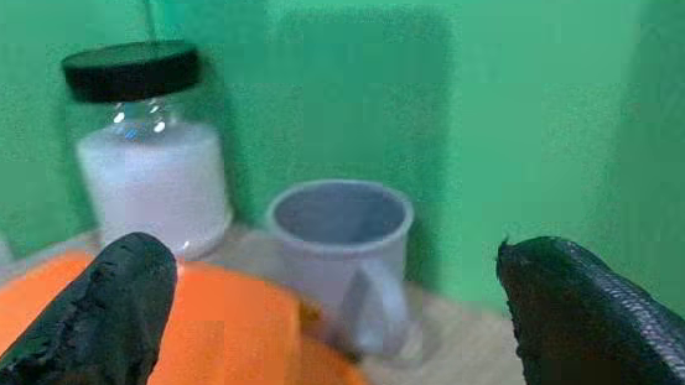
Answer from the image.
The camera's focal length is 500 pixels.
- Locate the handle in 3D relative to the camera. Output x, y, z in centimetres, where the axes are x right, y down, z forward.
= (4.7, 7.3, 29.8)
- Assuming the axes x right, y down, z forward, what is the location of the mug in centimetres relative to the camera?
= (2.5, 1.0, 34.1)
